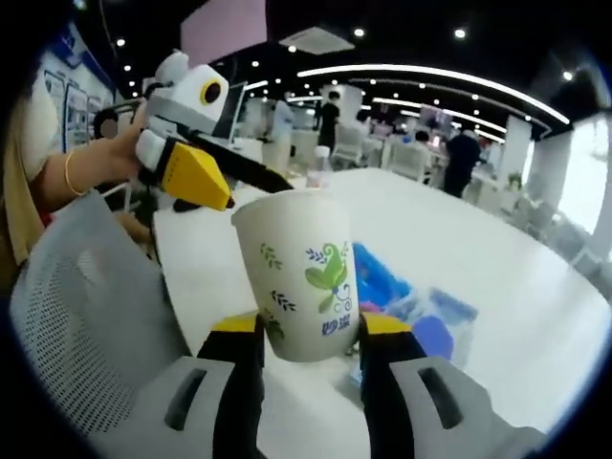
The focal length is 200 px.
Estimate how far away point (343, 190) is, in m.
0.723
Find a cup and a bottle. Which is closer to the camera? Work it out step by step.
Cup: pixel (294, 233), depth: about 8.6 cm
Bottle: pixel (317, 176), depth: about 44.2 cm
Compare the depths: 8.6 < 44.2
Closer: cup
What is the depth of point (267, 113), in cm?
463.1
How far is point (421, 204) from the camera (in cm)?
69.6
